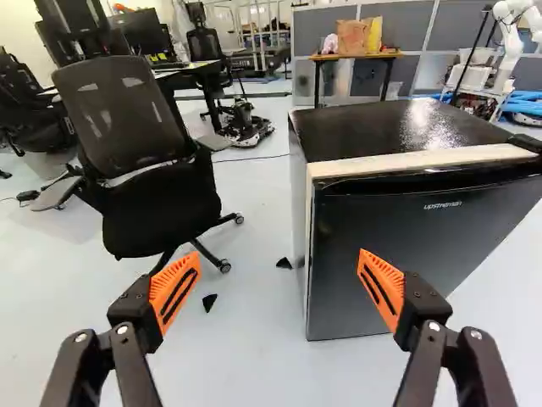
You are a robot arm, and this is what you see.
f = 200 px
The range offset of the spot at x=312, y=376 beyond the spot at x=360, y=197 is 41 centimeters.
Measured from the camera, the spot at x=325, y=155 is 39 centimeters away.
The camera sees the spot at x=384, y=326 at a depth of 77 centimeters.
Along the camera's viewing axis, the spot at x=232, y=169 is 198 centimeters out.
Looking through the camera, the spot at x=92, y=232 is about 147 centimeters away.
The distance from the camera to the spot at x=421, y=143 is 40 centimeters.
